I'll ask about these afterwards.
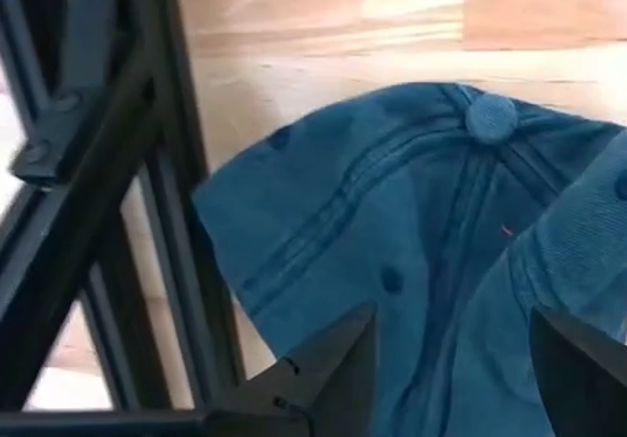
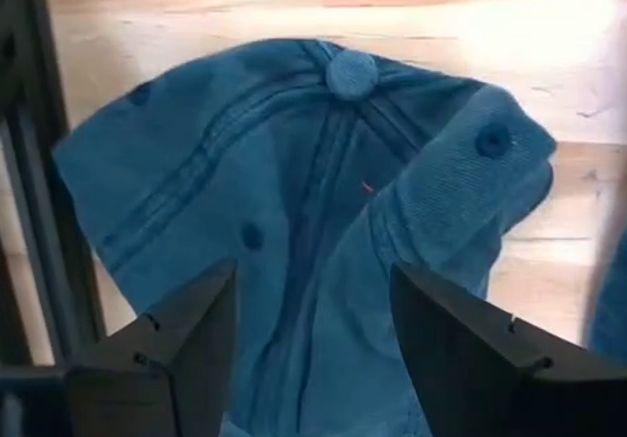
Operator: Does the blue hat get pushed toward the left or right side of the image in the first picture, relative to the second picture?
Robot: right
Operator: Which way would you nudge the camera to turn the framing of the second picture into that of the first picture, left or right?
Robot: left
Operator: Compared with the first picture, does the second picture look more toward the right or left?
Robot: right
